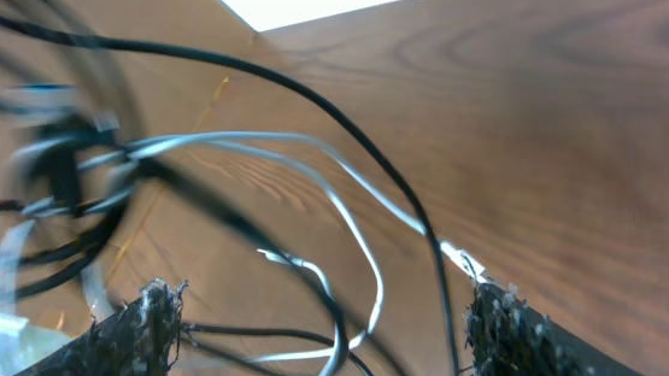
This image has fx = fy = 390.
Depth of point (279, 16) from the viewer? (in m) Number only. 0.818
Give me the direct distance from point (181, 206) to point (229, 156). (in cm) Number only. 15.4
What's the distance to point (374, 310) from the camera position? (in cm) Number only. 37.3
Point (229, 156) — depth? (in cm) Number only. 72.5
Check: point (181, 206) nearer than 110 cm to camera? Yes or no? yes
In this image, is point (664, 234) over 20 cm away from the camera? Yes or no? yes
